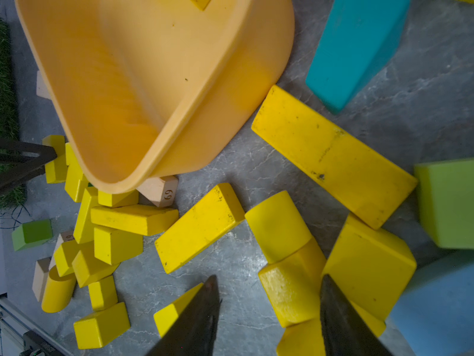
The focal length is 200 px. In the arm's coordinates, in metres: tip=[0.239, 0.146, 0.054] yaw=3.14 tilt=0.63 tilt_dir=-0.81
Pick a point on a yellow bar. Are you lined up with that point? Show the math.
Yellow bar: pixel (289, 294)
Where the gripper would land if lowered straight down: (279, 275)
Offset right in the image ≈ 0.006 m
Offset up in the image ≈ -0.008 m
Image right, in the arm's axes = (cos(yaw), sin(yaw)) = (cos(3.14), sin(3.14)) = (-1.000, 0.002)
Image up, in the arm's axes = (-sin(yaw), cos(yaw)) = (-0.002, -1.000)
Move = offset right · image right + offset up · image up = 0.006 · (-1.000, 0.002) + (-0.008) · (-0.002, -1.000) = (-0.006, 0.008) m
Goal = tip + move = (0.239, 0.146) + (-0.006, 0.008) = (0.233, 0.154) m
Length of the move = √((-0.006)² + 0.008²) = 0.010 m
Lined up (within 0.02 m)? 0.010 < 0.02, so yes
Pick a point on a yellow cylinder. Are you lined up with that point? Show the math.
Yellow cylinder: pixel (277, 226)
Where the gripper would land if lowered straight down: (279, 275)
Offset right in the image ≈ -0.003 m
Offset up in the image ≈ 0.023 m
Image right, in the arm's axes = (cos(yaw), sin(yaw)) = (cos(3.14), sin(3.14)) = (-1.000, 0.002)
Image up, in the arm's axes = (-sin(yaw), cos(yaw)) = (-0.002, -1.000)
Move = offset right · image right + offset up · image up = -0.003 · (-1.000, 0.002) + 0.023 · (-0.002, -1.000) = (0.003, -0.023) m
Goal = tip + move = (0.239, 0.146) + (0.003, -0.023) = (0.242, 0.123) m
Length of the move = √(0.003² + (-0.023)²) = 0.023 m
Lined up (within 0.02 m)? 0.023 ≥ 0.02, so no
